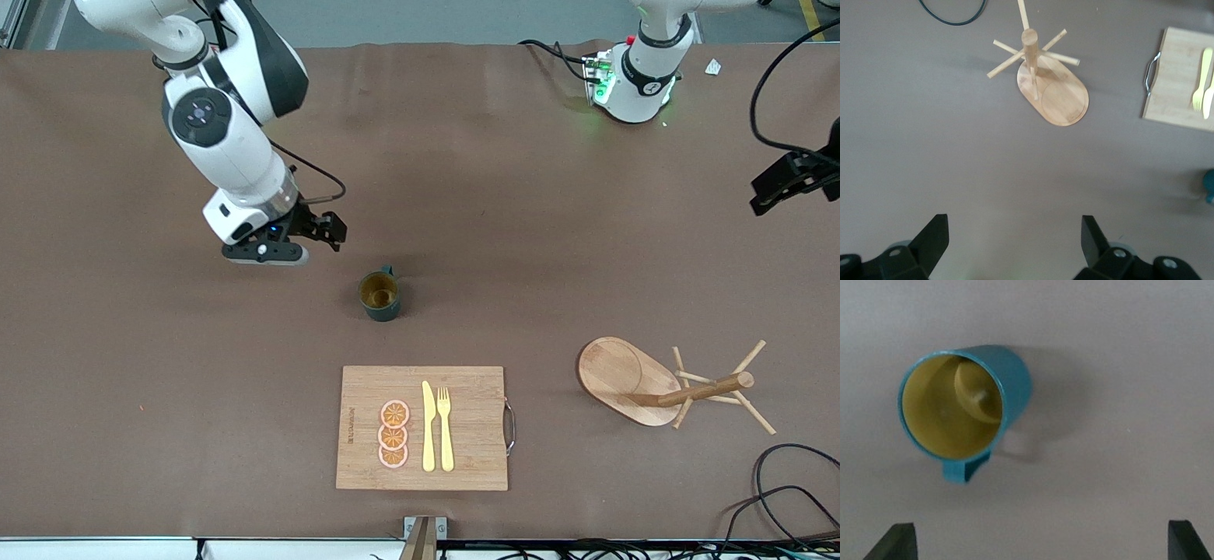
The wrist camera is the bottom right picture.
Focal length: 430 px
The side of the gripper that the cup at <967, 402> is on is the left.
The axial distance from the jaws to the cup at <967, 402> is 0.229 m.
